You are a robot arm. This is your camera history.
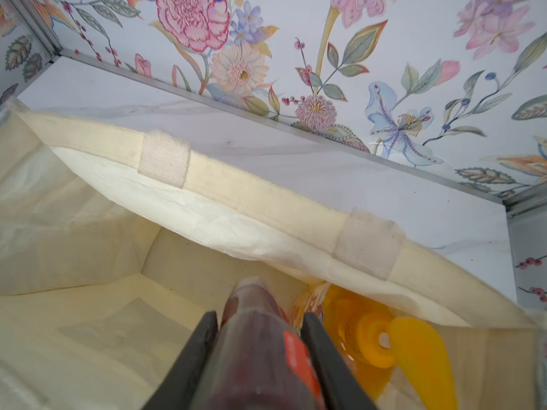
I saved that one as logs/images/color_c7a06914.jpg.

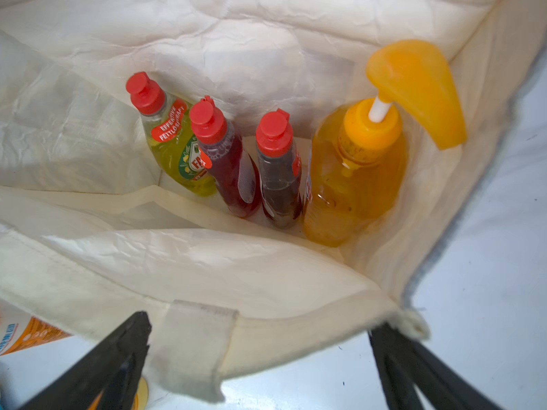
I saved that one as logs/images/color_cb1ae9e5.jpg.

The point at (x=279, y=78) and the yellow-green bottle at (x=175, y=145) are 132 mm apart.
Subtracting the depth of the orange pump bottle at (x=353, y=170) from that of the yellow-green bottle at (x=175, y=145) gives 78 mm.
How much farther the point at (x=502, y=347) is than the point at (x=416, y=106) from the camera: 205 mm.
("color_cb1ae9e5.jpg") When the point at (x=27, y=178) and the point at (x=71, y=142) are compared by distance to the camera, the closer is the point at (x=27, y=178).
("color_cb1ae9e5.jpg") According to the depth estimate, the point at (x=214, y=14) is 155 mm from the camera.
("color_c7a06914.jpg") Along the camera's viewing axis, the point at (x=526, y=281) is 495 mm out.
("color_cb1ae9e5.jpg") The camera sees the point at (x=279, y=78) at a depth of 204 mm.
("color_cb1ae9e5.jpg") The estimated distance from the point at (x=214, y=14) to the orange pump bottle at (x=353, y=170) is 143 mm.
